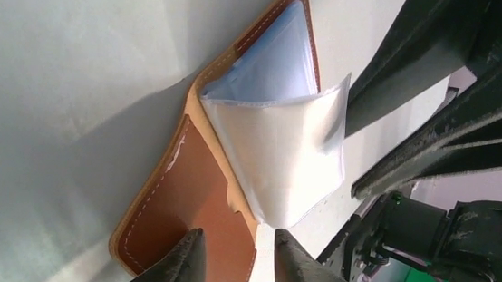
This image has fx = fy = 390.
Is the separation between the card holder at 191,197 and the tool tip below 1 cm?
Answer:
No
